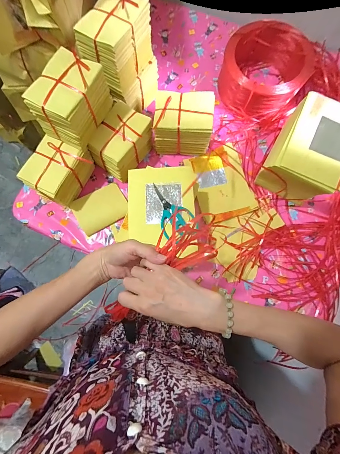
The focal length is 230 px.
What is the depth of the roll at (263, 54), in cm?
73.5
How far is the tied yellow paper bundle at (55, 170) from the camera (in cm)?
66.2
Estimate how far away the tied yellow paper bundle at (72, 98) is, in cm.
56.9
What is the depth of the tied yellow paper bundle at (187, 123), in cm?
68.9
